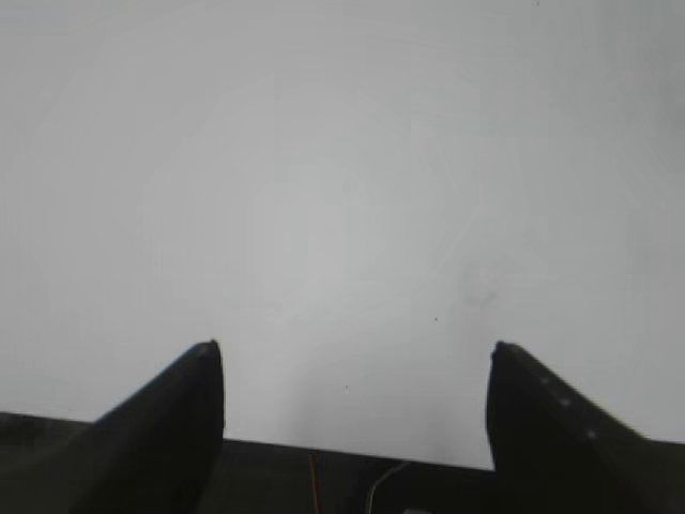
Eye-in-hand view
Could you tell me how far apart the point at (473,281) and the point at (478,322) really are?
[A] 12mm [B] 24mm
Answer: B
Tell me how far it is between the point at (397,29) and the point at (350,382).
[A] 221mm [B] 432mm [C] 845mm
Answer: A
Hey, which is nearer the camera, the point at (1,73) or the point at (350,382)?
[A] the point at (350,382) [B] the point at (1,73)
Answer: A
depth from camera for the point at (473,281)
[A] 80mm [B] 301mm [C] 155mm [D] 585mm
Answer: B
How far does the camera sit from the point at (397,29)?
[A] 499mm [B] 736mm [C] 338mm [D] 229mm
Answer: C
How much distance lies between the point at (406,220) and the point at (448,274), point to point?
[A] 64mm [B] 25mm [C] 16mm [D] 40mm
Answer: D
